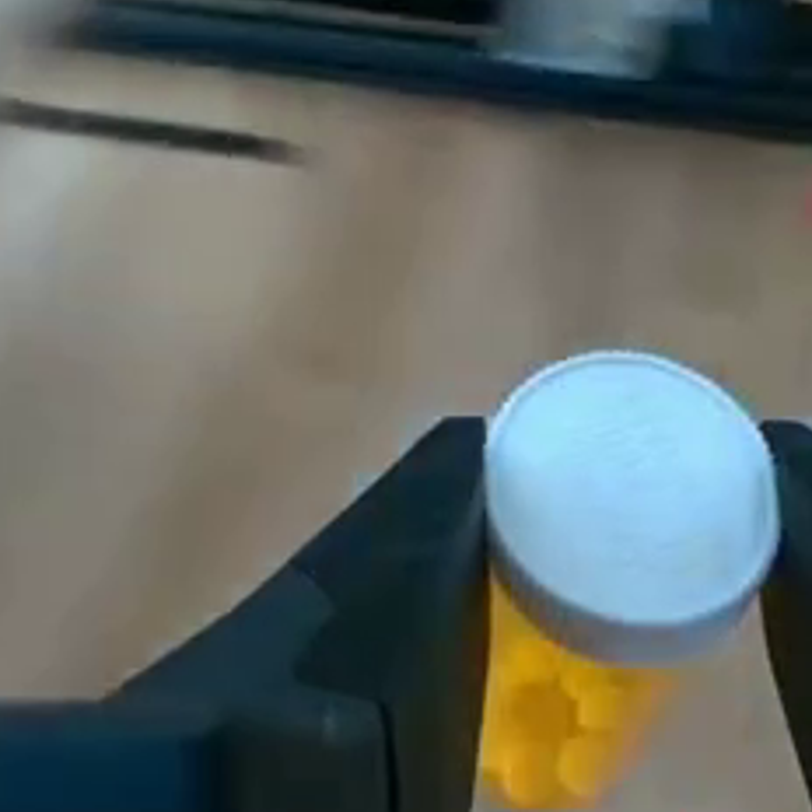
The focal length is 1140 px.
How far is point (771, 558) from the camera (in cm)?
9.3
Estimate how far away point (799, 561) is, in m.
0.09
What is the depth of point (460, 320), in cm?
38.9
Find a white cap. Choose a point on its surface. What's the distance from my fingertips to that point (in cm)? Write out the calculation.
Where the fingertips would meet: at (625, 470), depth ~ 11.0 cm
White cap: at (631, 467), depth ~ 9.4 cm
Ahead = object depth - fingertip depth = 9.4 - 11.0 = -1.6 cm
Right of the fingertips ~ -0.1 cm
Down from the fingertips ~ -0.3 cm
Straight-line distance = sqrt(ahead**2 + right**2 + down**2) = sqrt((-1.6)**2 + (-0.1)**2 + (-0.3)**2) = 1.6 cm
